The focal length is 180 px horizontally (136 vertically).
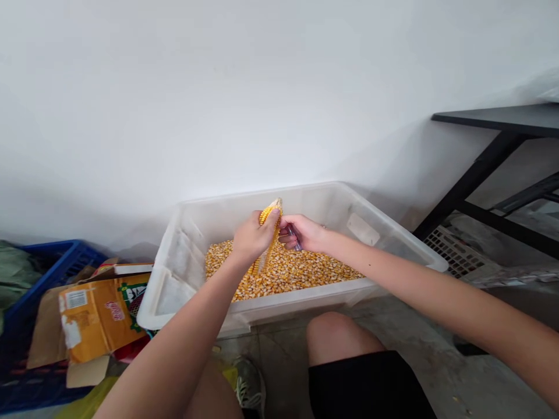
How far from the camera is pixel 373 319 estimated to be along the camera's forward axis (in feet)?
2.341

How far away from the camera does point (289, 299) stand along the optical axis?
27.3 centimetres

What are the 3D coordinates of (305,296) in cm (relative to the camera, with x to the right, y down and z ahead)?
(3.8, 17.1, 27.7)

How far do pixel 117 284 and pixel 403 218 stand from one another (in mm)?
1119

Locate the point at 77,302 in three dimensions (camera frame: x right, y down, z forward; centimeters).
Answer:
(-47.1, 28.6, 39.2)

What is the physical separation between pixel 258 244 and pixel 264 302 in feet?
0.364

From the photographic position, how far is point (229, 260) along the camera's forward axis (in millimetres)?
266

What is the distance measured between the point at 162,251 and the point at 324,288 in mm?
316

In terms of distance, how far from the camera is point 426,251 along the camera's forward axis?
1.161 feet

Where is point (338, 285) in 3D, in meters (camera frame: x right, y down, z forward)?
(0.089, 0.155, 0.289)

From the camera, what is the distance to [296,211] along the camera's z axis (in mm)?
640

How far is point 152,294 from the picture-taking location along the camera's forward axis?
279 millimetres

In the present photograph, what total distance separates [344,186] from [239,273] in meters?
0.422

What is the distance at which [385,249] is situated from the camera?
0.440m

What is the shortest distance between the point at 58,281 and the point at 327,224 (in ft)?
2.912

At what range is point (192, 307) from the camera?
8.51 inches

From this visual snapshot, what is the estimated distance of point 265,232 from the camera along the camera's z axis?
0.315 metres

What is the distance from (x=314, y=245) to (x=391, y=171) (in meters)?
0.586
